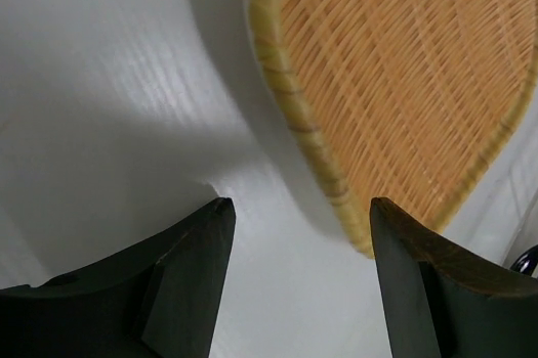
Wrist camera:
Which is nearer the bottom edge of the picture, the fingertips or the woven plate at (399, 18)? The fingertips.
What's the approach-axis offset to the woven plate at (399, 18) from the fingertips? About 7.4 centimetres.
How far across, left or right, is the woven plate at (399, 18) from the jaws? Right: 4.3 centimetres.
